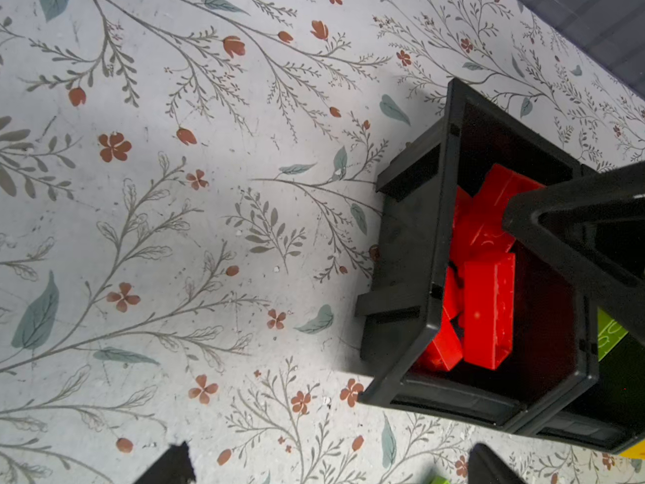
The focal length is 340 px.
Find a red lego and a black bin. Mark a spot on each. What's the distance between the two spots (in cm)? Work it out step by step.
Red lego: at (490, 274), depth: about 20.7 cm
Black bin: at (549, 369), depth: about 20.9 cm
Gap in the image plane: about 6.8 cm
Depth gap = 20.9 - 20.7 = 0.2 cm
Total distance = sqrt(gap in the image plane^2 + depth gap^2) = sqrt(6.8^2 + 0.2^2) = 6.8 cm
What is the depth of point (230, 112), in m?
0.219
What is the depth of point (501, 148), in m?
0.226
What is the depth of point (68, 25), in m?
0.188
